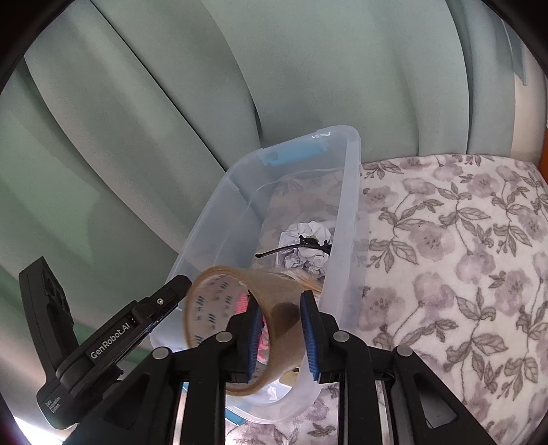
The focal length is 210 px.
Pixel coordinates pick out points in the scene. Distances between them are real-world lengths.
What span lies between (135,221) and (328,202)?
36.6 cm

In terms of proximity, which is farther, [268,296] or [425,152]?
[425,152]

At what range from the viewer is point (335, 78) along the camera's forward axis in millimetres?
235

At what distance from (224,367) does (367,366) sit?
49mm

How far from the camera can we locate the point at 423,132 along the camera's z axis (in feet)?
0.864

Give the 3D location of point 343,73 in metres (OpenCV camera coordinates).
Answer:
(0.096, -0.246, 0.224)

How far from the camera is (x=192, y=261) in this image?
0.254 m

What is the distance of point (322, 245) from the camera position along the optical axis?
272 mm

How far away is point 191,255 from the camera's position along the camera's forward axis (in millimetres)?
255

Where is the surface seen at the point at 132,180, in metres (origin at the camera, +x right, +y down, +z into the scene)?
(-0.209, -0.088, 0.241)

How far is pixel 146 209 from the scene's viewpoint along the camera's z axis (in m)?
0.268

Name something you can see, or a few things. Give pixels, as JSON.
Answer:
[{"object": "flowered cloth", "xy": [462, 257]}]

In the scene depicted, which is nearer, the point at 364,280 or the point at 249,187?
the point at 364,280

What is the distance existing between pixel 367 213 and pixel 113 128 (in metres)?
0.437

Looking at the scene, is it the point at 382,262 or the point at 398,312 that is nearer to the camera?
the point at 398,312

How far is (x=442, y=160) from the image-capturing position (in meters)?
0.286

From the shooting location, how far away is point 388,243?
11.13 inches

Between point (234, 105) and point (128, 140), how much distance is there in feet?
0.612
